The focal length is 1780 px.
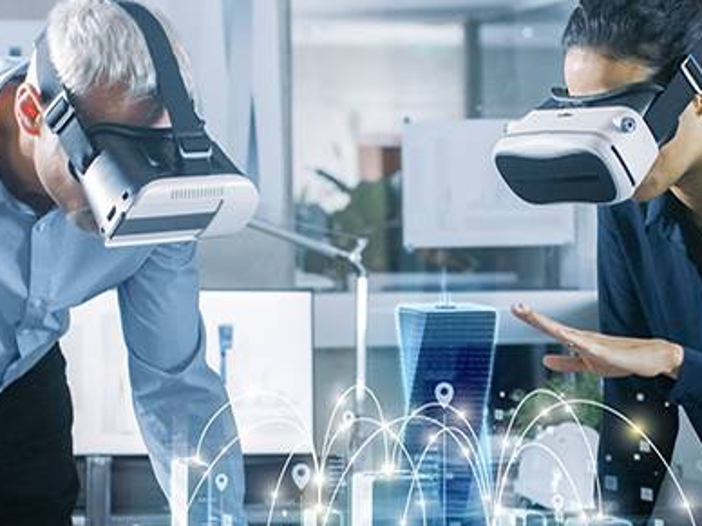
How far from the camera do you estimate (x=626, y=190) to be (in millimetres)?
2093

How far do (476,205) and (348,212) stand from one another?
2.72 ft

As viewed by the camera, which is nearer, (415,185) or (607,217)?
(607,217)

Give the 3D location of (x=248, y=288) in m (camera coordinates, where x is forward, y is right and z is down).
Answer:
(4.00, -0.23, 0.06)

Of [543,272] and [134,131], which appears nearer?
[134,131]

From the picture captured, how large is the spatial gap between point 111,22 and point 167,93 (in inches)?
4.5

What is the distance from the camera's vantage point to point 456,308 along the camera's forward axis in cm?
264

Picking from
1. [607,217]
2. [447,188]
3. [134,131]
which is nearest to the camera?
[134,131]

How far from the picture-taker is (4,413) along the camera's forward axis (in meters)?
2.67

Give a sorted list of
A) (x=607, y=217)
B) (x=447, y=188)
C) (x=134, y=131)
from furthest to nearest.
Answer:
(x=447, y=188) → (x=607, y=217) → (x=134, y=131)

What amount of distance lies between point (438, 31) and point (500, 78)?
1.35ft

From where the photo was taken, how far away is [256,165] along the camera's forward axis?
14.4ft

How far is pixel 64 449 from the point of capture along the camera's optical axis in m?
2.74

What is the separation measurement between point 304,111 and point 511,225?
1.16 meters

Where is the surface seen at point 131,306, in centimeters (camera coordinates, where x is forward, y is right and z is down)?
(253, -31, 6)

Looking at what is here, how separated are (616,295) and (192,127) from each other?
70 cm

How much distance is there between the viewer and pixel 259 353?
12.7 ft

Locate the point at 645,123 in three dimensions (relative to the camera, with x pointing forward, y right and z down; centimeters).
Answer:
(211, 35, -17)

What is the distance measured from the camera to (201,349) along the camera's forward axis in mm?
2538

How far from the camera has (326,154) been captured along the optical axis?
17.7ft

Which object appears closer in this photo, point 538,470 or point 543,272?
point 538,470

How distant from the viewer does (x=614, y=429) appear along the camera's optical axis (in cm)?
232

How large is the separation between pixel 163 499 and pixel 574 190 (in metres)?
0.63
